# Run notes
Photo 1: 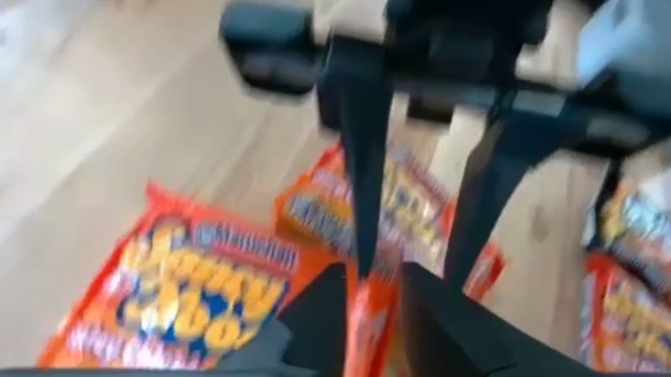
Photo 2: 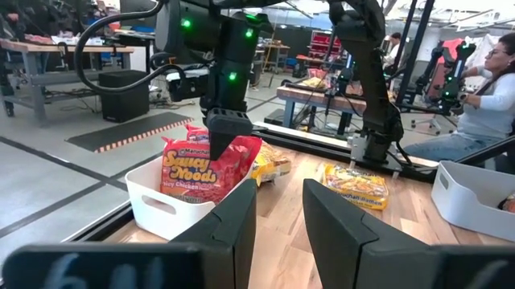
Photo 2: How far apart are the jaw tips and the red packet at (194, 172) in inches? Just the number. 12.9
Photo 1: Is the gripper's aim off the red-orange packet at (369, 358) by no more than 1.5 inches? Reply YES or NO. NO.
